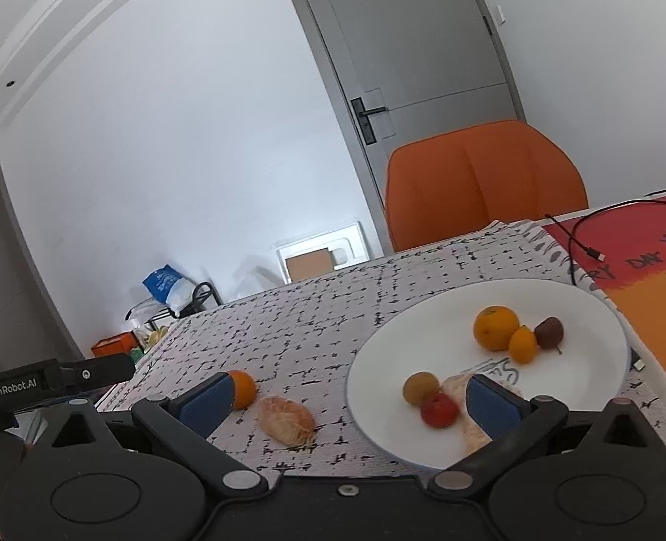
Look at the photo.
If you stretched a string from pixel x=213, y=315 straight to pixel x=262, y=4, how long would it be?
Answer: The distance of pixel x=213, y=315 from pixel x=262, y=4 is about 165.2 cm.
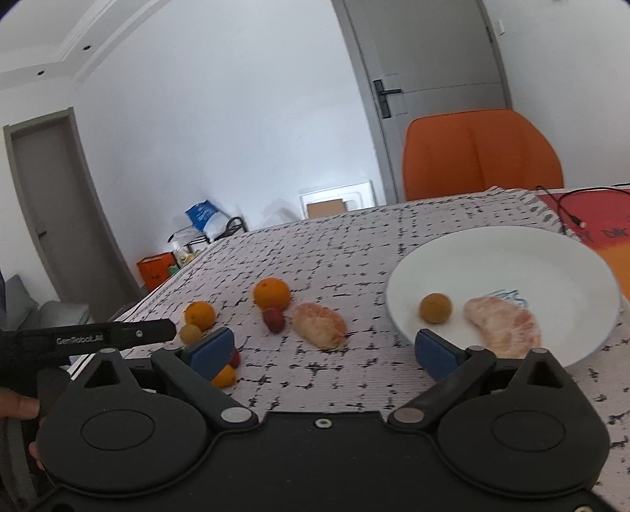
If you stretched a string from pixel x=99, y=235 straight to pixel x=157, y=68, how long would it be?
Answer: The distance of pixel x=99, y=235 from pixel x=157, y=68 is about 155.0 cm.
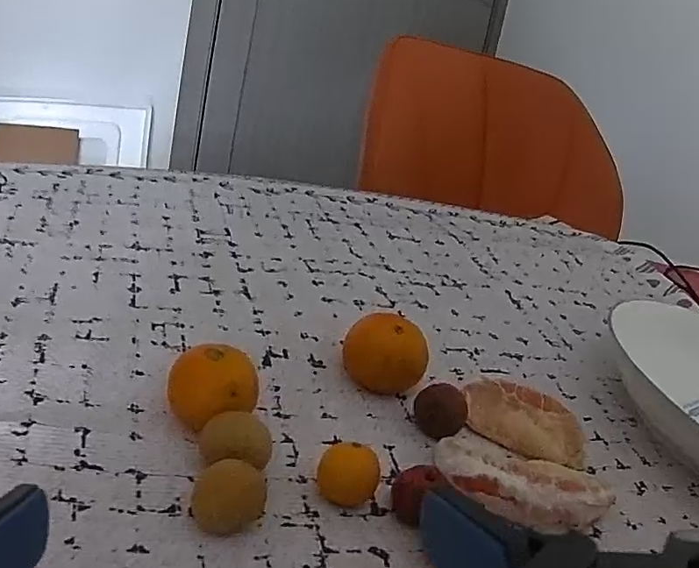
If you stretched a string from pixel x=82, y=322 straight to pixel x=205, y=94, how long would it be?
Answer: The distance of pixel x=82, y=322 from pixel x=205, y=94 is about 148.9 cm.
